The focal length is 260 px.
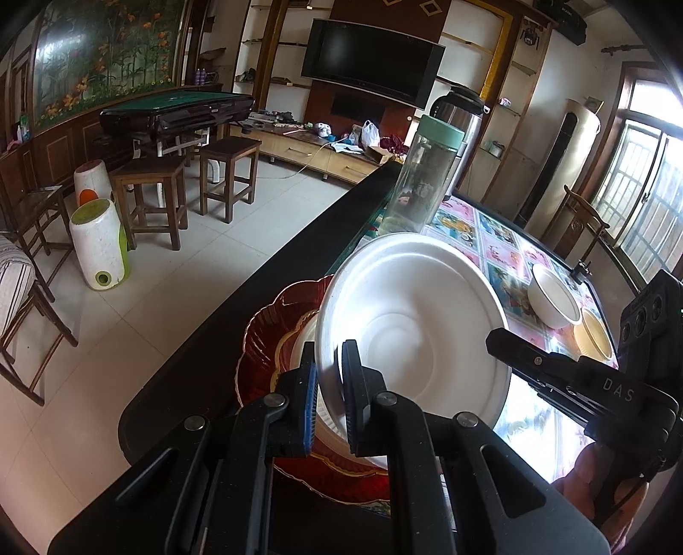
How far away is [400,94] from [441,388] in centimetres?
247.8

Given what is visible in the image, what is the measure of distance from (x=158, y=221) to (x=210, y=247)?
0.457 meters

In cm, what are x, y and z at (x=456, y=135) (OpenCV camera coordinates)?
(16.8, -18.8, 27.8)

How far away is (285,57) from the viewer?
200.5 centimetres

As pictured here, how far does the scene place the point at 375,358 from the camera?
6.12 inches

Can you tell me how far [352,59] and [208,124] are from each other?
1488mm

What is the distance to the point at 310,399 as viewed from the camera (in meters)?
0.080

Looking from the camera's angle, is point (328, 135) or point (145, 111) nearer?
point (145, 111)

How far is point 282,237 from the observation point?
156.7 cm

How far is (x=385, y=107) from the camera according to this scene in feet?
6.729

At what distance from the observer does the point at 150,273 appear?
3.726 ft

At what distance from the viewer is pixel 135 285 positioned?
1.055 metres

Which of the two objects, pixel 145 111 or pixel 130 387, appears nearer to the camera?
pixel 130 387

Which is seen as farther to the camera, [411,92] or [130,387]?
[411,92]

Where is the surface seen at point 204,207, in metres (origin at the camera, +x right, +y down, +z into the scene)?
(-0.798, -0.467, 1.532)

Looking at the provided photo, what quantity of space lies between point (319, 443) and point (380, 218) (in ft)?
1.275

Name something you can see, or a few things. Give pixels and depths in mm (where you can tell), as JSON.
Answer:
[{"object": "red scalloped plate", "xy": [265, 342], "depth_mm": 196}, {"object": "white bowl", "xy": [553, 299]}, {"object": "white foam plate", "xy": [418, 325], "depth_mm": 166}, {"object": "cream bowl", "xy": [596, 337]}]

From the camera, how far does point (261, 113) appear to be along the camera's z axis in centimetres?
240.9
